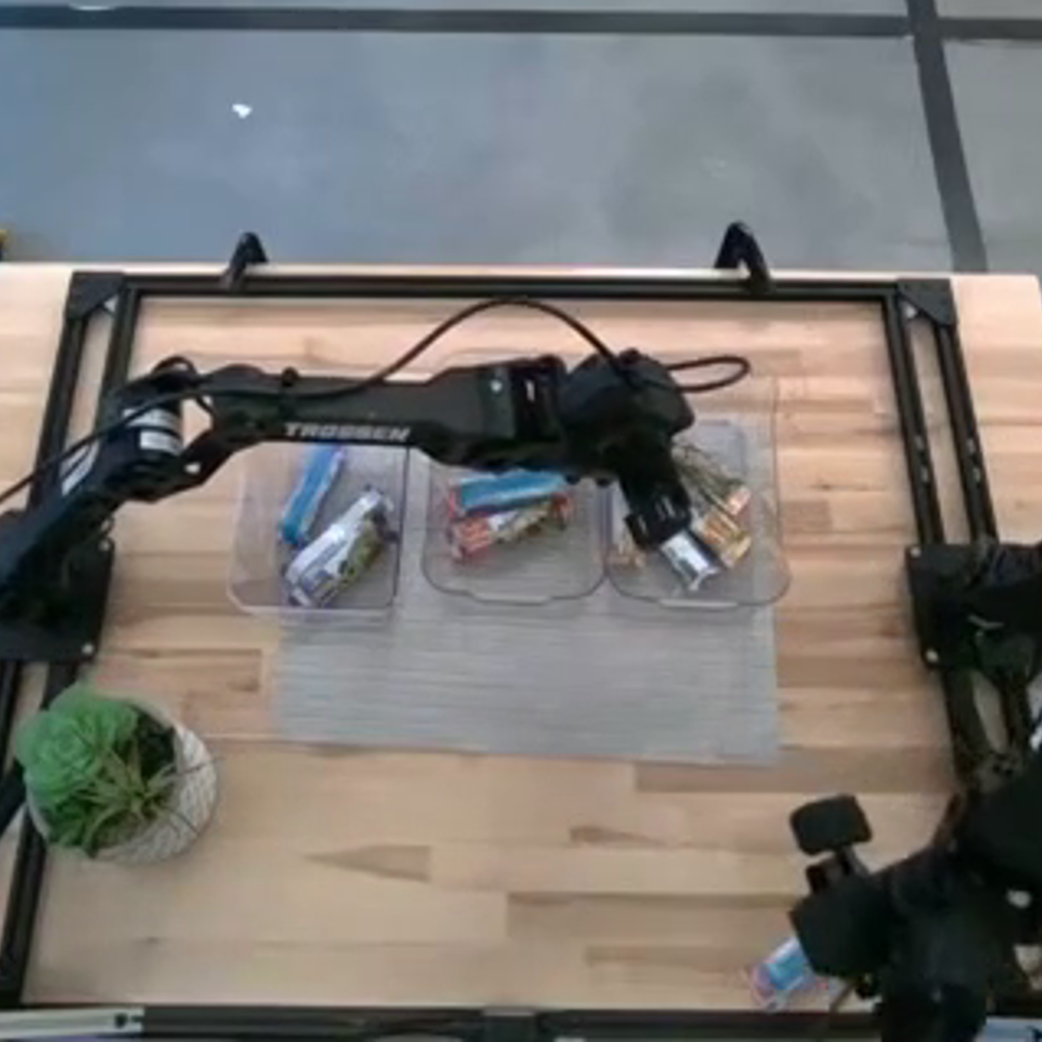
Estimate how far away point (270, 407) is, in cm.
72.6
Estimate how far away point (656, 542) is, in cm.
87.8
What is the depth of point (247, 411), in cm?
71.6
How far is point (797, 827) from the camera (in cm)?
84.5
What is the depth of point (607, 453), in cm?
86.1
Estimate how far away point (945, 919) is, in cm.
69.3
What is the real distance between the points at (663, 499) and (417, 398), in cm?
23.5
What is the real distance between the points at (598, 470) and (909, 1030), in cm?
47.1
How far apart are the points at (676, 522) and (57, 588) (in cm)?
54.1
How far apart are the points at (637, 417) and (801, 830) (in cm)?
36.6
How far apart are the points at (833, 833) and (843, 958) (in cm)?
10.5
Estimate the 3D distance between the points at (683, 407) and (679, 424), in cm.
1.8
